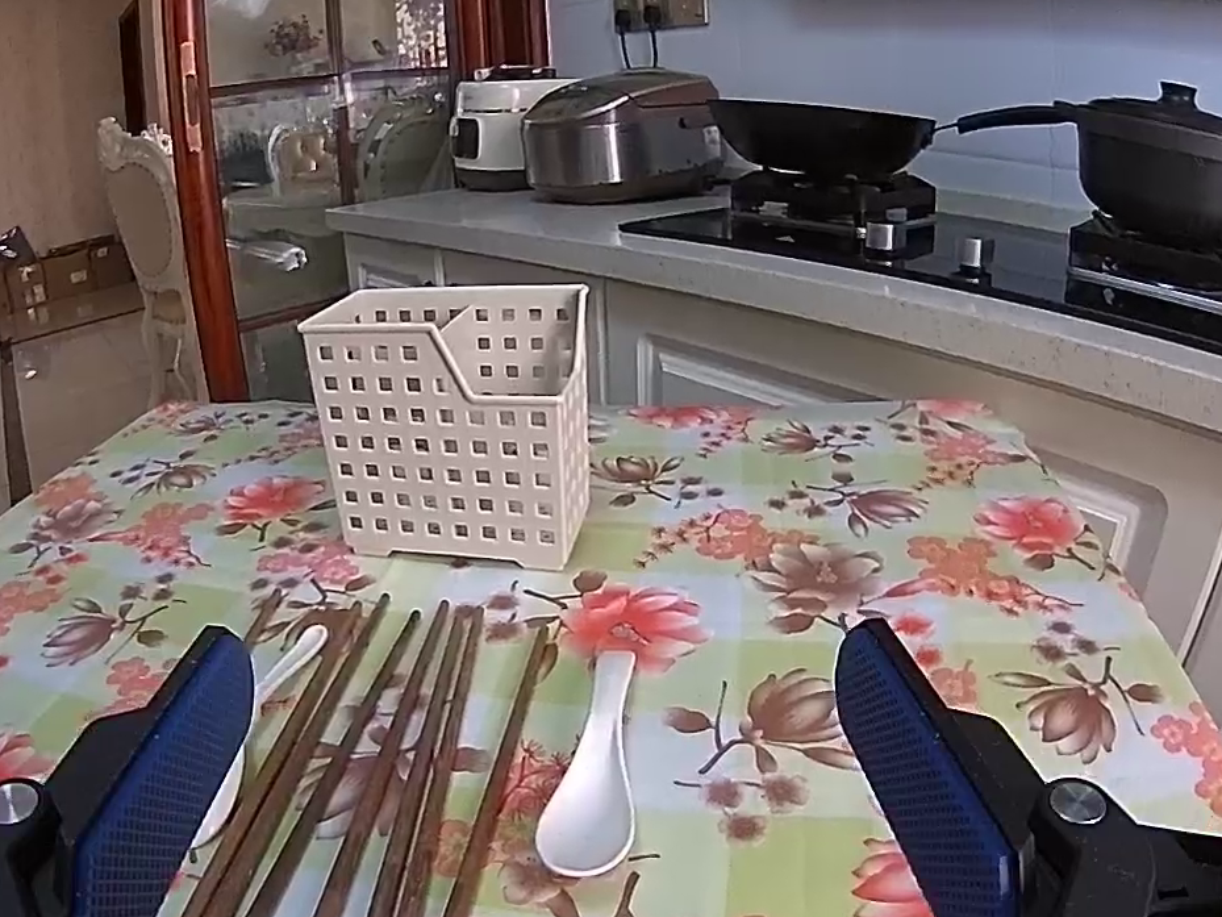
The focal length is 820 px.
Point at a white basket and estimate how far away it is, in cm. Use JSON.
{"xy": [455, 399], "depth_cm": 43.1}
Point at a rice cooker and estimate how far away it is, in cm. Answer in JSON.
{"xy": [491, 108], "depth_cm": 148.6}
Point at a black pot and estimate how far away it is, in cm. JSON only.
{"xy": [1179, 173], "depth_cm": 56.6}
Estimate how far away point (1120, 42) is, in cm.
82.8
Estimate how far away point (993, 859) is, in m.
0.067
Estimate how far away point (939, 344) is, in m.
0.622
